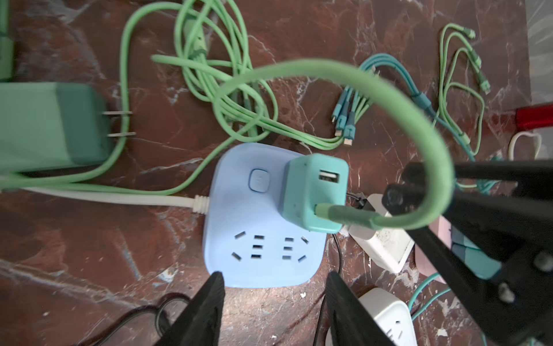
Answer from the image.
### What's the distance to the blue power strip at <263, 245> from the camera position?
14.1 centimeters from the camera.

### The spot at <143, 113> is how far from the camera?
Somewhere near 13.9 centimeters.

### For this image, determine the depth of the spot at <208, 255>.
The spot at <208, 255> sits about 12.8 centimeters away.

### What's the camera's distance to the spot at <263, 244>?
14.1 centimeters or so.

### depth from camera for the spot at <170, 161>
Approximately 14.5 centimeters.

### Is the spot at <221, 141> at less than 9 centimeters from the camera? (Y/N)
N

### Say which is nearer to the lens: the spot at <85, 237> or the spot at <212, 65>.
The nearer one is the spot at <85, 237>.

